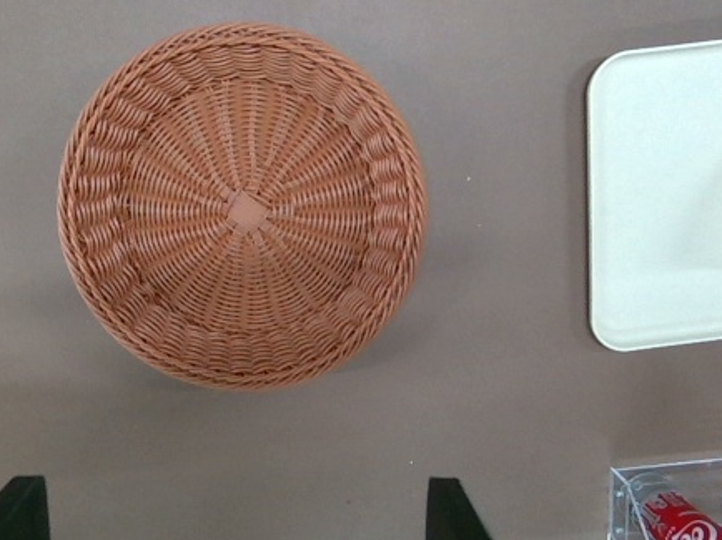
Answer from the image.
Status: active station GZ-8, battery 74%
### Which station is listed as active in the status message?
Station GZ-8

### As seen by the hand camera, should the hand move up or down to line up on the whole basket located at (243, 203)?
up

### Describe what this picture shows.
Seen from above, an empty brown woven basket sits on a grey-brown surface, with part of a pale tray and a clear container holding a red item on the right, and dark gripper tips at the bottom edge.

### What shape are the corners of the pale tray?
The tray's visible corners are rounded.

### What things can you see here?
There is a woven basket, a pale tray, a clear container with a red item in it, and two dark gripper tips.

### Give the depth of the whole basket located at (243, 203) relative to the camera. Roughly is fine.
0.56 m

